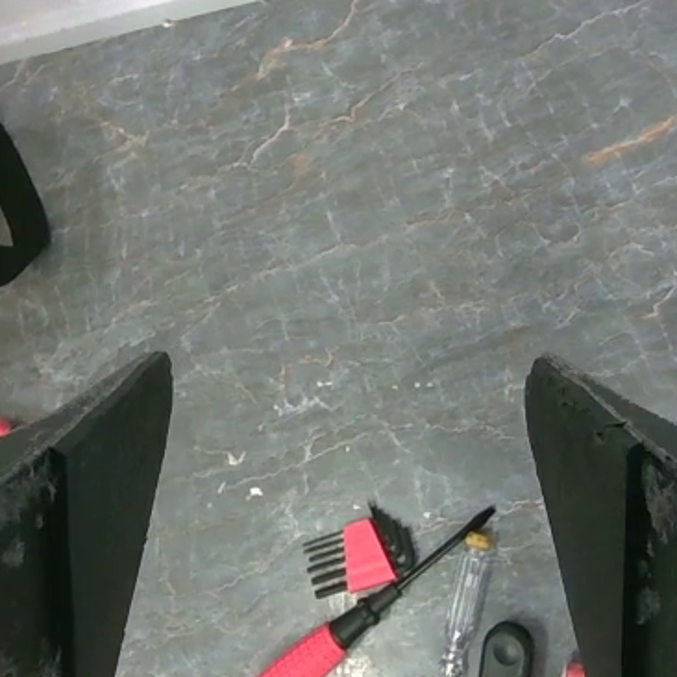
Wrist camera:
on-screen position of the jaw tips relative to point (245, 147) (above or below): Below
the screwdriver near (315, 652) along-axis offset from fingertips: 1.0 cm
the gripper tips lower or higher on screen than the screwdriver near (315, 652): Higher
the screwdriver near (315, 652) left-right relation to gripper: Left
